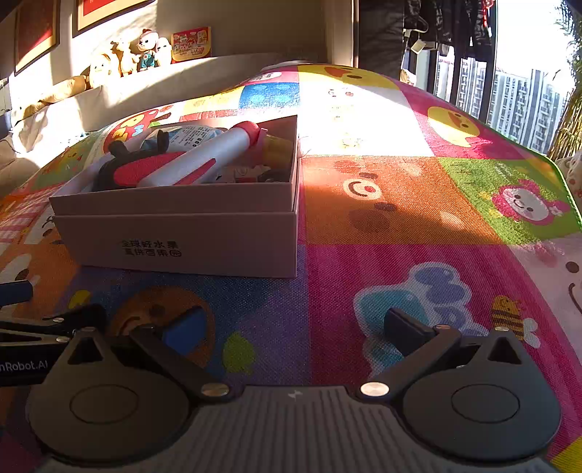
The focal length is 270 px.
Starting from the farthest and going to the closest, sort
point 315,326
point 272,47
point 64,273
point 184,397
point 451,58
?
point 451,58 > point 272,47 > point 64,273 > point 315,326 > point 184,397

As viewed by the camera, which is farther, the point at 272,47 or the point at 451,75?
the point at 451,75

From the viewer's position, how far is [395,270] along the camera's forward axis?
0.19m

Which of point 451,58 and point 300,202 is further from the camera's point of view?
point 451,58

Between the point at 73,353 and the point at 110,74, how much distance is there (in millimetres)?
1937

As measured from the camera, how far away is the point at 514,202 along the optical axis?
0.26 meters

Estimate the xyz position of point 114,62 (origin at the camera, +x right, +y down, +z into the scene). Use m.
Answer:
(-1.161, -1.174, 1.154)

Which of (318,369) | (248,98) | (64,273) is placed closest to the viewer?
(318,369)

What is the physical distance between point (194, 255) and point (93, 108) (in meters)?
1.79

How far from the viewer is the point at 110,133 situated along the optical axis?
16.00 inches

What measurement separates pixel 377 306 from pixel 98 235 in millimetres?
205

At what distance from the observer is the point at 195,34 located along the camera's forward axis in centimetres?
116.5

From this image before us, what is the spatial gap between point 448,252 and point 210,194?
7.49 inches

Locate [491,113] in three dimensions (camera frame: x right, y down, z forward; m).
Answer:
(2.084, -1.395, 2.052)

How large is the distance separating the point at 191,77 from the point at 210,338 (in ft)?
4.88

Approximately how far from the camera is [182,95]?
1.21m

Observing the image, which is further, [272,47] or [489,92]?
[489,92]

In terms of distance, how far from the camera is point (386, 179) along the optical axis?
302mm

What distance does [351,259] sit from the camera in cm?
19.9

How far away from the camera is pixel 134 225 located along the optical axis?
158 mm

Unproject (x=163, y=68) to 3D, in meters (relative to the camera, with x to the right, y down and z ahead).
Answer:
(-0.751, -1.015, 1.180)

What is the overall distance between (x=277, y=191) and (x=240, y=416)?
0.12 m

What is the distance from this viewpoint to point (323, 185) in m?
0.29
